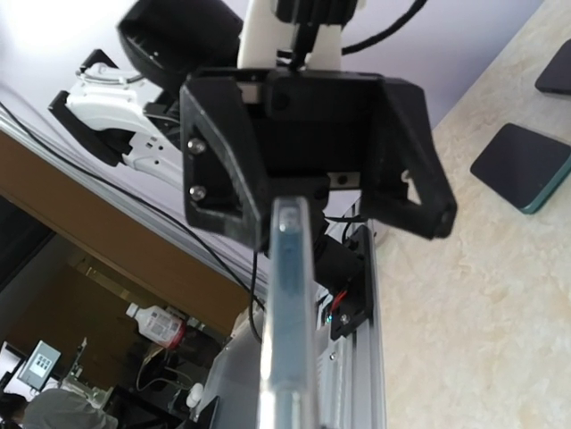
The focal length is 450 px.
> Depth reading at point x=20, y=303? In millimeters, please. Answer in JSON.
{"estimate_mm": 4758}
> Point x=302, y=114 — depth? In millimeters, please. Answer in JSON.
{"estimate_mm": 201}
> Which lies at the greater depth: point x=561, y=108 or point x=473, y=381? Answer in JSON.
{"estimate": "point x=561, y=108"}
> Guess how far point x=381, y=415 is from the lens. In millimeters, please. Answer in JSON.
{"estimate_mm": 386}
